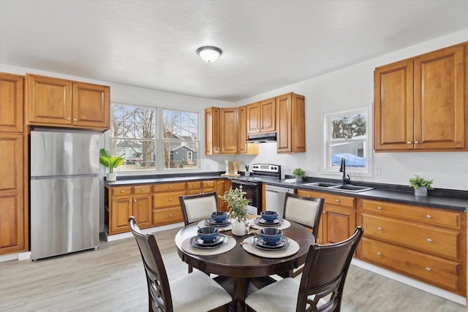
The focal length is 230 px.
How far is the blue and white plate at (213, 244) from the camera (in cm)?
158.4
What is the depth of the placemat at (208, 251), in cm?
152.0
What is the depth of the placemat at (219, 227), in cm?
197.9
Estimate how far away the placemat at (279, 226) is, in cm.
201.0
